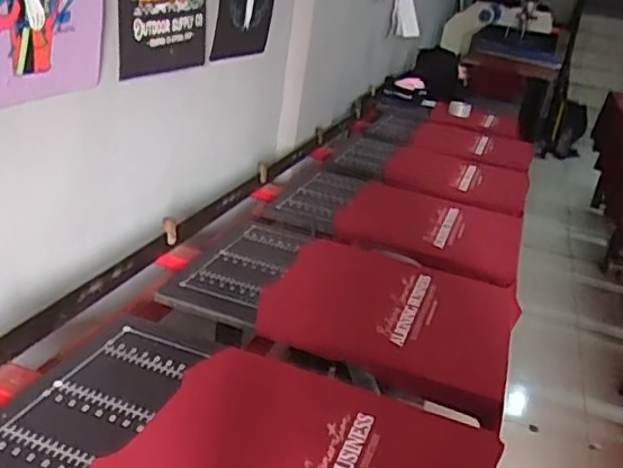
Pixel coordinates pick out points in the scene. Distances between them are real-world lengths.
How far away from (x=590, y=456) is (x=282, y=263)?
5.925 ft

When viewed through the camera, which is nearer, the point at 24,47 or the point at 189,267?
the point at 24,47

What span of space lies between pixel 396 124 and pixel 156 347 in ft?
6.898

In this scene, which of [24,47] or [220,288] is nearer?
[24,47]

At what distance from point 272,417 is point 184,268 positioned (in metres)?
0.549

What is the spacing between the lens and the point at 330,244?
145.2 cm

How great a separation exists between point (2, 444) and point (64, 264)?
50.3cm

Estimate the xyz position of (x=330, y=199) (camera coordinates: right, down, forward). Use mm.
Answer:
(52, -96, 1818)

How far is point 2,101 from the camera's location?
36.50 inches

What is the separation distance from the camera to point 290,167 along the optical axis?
1970mm

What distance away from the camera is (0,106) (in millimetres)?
919

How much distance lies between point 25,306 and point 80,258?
0.155 m

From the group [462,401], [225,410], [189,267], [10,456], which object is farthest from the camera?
[189,267]

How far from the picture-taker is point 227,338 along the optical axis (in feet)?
3.722

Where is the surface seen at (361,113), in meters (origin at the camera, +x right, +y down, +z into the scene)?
(0.222, -0.535, 2.879)

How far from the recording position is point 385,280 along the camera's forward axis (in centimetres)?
140.2

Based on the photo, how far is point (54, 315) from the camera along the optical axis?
3.297 ft

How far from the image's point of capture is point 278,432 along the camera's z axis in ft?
2.804

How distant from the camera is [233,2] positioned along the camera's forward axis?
1555 millimetres

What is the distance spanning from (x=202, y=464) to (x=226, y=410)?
0.113 meters

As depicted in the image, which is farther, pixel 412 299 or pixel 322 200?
pixel 322 200

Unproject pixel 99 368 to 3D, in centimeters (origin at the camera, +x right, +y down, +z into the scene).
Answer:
(-30.2, 19.2, 92.7)

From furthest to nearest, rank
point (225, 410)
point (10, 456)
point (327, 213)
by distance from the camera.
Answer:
point (327, 213), point (225, 410), point (10, 456)
